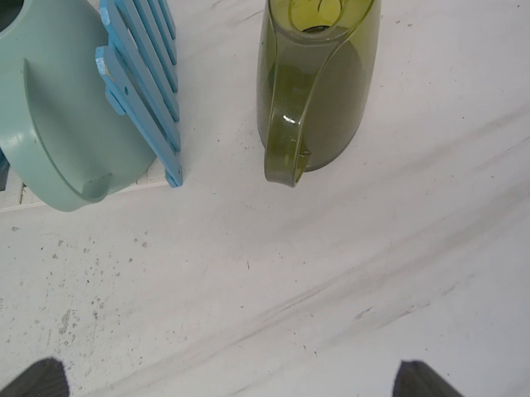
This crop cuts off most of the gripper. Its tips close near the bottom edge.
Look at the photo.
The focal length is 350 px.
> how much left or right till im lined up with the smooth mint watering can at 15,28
Around 13.4 cm to the left.
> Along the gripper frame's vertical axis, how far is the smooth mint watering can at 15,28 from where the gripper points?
It's 7.2 cm up in the gripper's frame.
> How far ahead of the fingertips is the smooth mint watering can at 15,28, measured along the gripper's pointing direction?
Around 16.3 cm forward.
